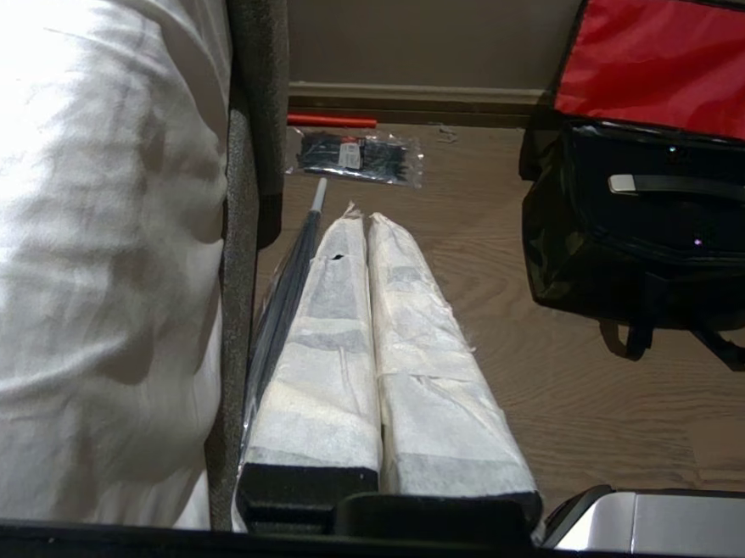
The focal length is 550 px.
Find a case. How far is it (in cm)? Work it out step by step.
Pixel: (686, 220)
Endpoints: (650, 345), (721, 0)
Apparent size = √((721 − 650)² + (345 − 0)²) = 352 px
True size ≈ 47.5 cm
Depth = focal length × true size / apparent size = 550 × 47.5 / 352 = 74.2 cm
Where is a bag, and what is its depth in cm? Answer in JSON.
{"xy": [584, 270], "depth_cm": 71.0}
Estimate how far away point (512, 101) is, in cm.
90.9
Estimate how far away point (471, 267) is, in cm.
82.5
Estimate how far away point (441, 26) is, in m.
0.800
